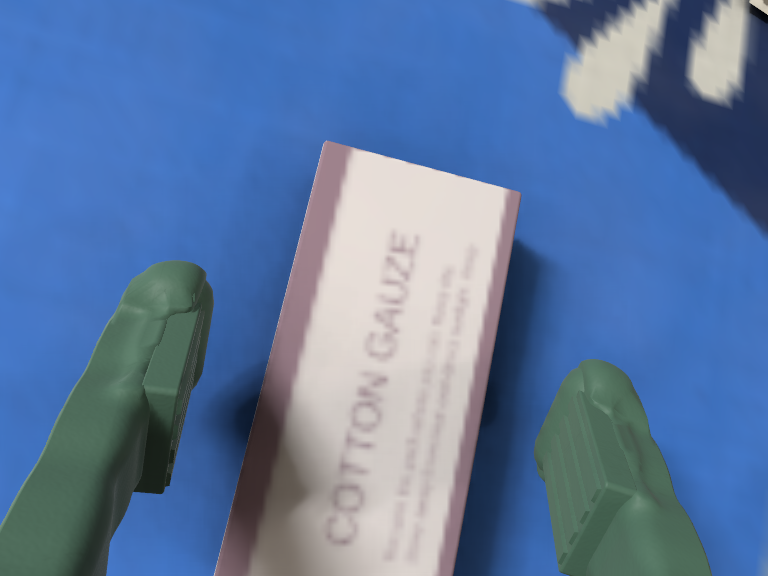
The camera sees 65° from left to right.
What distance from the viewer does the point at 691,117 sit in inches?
7.41

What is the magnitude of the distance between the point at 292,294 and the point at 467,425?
49 mm

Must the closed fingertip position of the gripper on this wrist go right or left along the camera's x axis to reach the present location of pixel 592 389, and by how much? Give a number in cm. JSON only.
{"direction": "right", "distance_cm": 4.3}

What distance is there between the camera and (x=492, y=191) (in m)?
0.15

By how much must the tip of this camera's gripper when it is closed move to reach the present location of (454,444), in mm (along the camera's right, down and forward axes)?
(16, 17, 2)

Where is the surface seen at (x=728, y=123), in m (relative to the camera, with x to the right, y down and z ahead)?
(0.108, -0.051, 0.190)

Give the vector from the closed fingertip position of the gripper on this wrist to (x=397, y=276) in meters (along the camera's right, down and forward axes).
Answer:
(0.003, -0.021, 0.006)

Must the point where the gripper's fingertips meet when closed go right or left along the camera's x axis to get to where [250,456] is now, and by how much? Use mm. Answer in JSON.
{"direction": "left", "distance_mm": 28}

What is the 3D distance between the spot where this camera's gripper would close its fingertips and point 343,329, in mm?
13

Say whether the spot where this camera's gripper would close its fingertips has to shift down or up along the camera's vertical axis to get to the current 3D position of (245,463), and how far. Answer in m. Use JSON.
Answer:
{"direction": "down", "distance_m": 0.019}

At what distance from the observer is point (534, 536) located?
0.16m

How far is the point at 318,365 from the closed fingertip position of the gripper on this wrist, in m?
0.01

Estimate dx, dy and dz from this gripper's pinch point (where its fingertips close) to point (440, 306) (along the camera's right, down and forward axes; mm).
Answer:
(13, -14, 7)

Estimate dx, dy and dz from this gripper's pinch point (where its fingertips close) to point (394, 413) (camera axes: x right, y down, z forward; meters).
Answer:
(0.002, 0.009, 0.001)

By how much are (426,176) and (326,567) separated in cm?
9.0

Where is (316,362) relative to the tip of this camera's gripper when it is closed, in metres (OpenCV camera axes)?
(-0.015, -0.002, 0.000)

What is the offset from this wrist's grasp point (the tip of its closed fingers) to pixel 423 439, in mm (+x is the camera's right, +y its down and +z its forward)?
(9, 15, 1)

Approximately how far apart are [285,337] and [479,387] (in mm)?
46

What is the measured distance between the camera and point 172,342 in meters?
0.10

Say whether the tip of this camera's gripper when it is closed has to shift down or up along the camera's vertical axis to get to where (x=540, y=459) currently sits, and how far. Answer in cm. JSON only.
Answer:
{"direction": "down", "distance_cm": 2.0}
